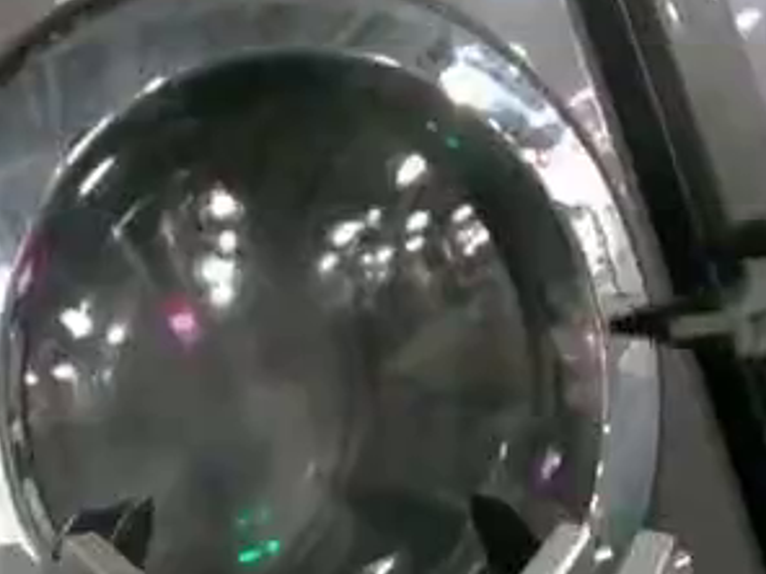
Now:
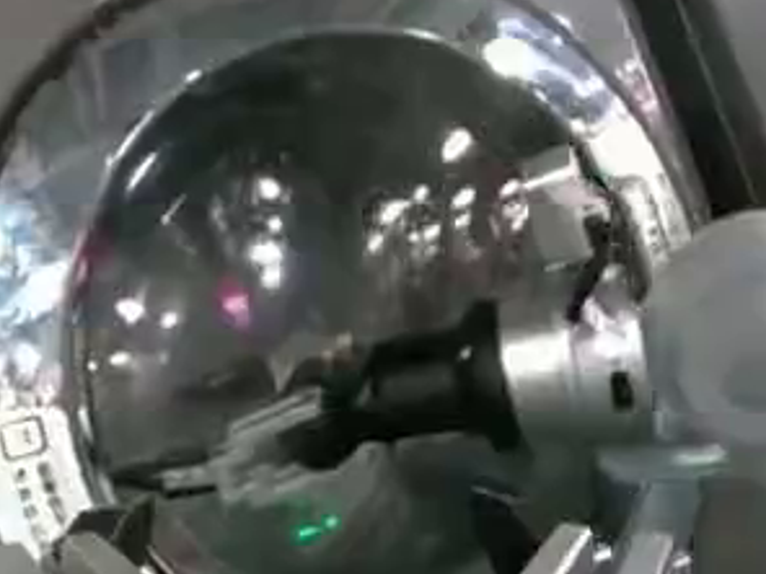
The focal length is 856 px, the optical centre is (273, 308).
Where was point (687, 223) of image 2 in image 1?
[632, 253]
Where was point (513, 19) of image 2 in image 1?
[471, 48]
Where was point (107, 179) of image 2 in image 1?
[54, 188]
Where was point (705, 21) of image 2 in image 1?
[658, 58]
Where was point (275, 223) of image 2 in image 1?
[226, 242]
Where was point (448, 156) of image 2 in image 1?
[403, 180]
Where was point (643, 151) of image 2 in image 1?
[592, 182]
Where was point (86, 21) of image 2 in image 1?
[40, 27]
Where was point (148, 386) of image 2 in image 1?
[89, 403]
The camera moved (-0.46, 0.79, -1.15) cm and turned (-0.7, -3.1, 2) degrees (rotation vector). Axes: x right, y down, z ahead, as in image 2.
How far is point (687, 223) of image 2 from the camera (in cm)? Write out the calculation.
In image 1: (632, 253)
Lens distortion: small
With the camera's turn undone = (632, 253) rotated by (0.7, 3.1, -2) degrees = (686, 227)
Parallax in y = 227 - 223 = 4 px, too small to triangulate
Depth by eye ≈ 64.9 cm
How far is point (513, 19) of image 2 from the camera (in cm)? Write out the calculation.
In image 1: (471, 48)
Lens distortion: small
With the camera's turn undone = (471, 48) rotated by (0.7, 3.1, -2) degrees = (512, 25)
Parallax in y = 25 - 19 = 6 px, too small to triangulate
Depth by eye ≈ 62.2 cm
